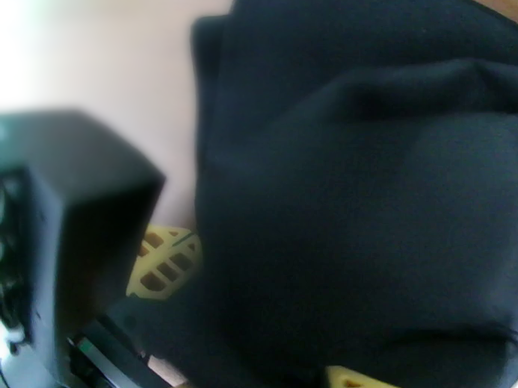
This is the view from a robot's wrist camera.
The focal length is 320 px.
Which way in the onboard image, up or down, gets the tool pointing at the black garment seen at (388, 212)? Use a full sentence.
Going by the hand-eye camera, the hand must shift toward the black garment seen at (388, 212) up.
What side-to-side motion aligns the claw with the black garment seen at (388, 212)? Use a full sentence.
The side offset from the fingertips to the black garment seen at (388, 212) works out to 0.036 m right.
